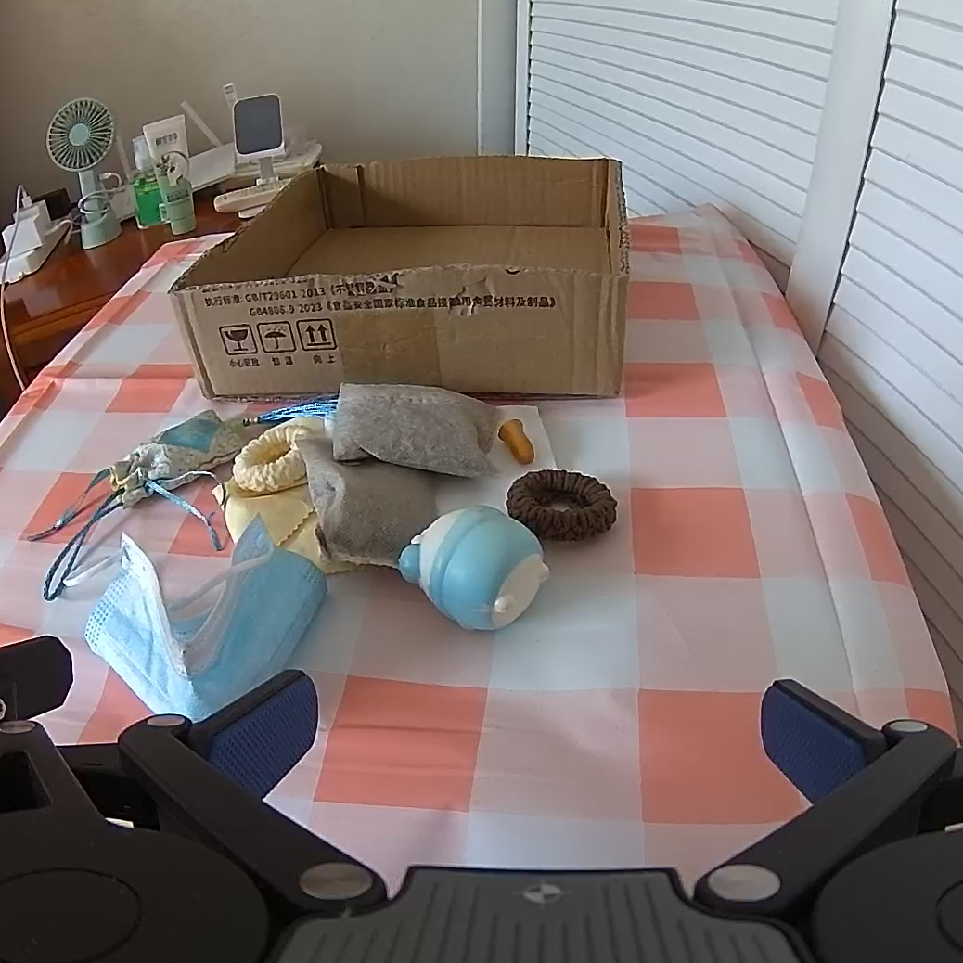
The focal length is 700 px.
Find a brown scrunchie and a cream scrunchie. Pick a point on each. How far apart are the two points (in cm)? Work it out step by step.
Brown scrunchie: pixel (536, 498), depth ≈ 31.0 cm
Cream scrunchie: pixel (268, 465), depth ≈ 31.4 cm
Difference in the image plane ≈ 13.0 cm
Depth difference = 31.4 - 31.0 = 0.4 cm
Total distance = √(difference in the image plane² + depth difference²) = √(13.0² + 0.4²) = 13.0 cm
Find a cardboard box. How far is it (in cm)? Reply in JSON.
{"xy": [449, 272], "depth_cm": 32.2}
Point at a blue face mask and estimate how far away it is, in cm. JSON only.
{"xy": [191, 653], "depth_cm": 20.5}
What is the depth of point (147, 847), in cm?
5.5
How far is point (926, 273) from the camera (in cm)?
36.8
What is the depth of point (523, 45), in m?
0.919
